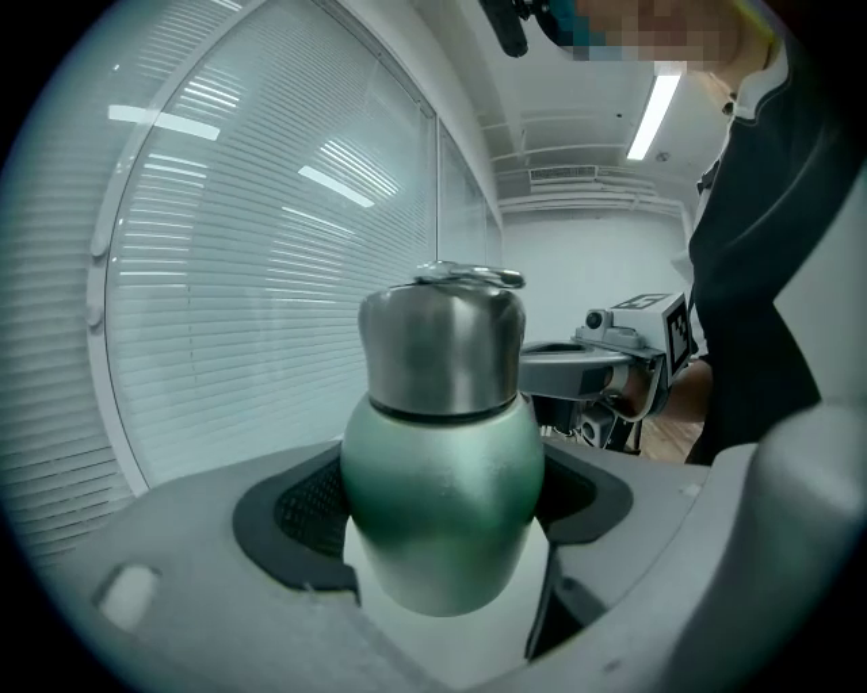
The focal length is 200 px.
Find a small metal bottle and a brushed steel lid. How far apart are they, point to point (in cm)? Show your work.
Small metal bottle: at (440, 475), depth ~ 6.6 cm
Brushed steel lid: at (443, 345), depth ~ 6.8 cm
Gap in the image plane ~ 4.6 cm
Depth gap = 6.8 - 6.6 = 0.2 cm
Total distance = sqrt(gap in the image plane**2 + depth gap**2) = sqrt(4.6**2 + 0.2**2) = 4.6 cm
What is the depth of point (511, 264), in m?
2.923
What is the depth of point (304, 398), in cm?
44.8
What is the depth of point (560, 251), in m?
2.658
